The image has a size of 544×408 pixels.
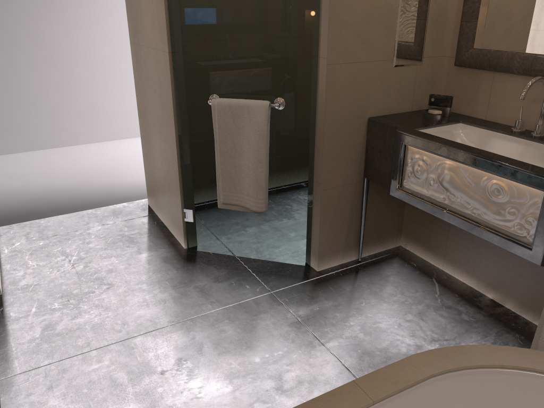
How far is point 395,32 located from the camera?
7.75 ft

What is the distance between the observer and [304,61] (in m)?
5.37

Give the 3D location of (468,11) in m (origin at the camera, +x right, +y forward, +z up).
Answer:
(0.98, 2.34, 0.95)

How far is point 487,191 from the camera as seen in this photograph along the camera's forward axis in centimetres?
189

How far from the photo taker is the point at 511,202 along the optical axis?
1807mm

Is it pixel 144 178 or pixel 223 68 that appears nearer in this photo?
pixel 144 178

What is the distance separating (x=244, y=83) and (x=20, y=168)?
2.56 metres

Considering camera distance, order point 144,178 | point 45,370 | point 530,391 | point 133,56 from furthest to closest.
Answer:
point 144,178 → point 133,56 → point 45,370 → point 530,391

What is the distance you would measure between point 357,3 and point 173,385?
186cm

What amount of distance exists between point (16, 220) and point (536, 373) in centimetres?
326

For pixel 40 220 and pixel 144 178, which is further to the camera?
pixel 144 178

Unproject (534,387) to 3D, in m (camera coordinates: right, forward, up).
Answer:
(0.68, 1.23, -0.48)

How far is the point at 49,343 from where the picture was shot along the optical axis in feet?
6.94

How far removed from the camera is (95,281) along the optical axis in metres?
2.58

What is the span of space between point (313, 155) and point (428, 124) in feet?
8.20

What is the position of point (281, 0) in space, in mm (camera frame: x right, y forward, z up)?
(111, 5309, 2296)

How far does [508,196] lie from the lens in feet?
5.95

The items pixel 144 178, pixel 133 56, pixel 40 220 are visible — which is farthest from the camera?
pixel 144 178

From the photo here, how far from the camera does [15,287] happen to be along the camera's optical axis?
2.53 meters

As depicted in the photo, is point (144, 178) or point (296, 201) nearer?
point (144, 178)

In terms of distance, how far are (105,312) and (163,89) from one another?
4.08 ft

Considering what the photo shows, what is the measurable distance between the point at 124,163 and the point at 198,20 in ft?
6.89

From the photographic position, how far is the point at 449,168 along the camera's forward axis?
2029 millimetres
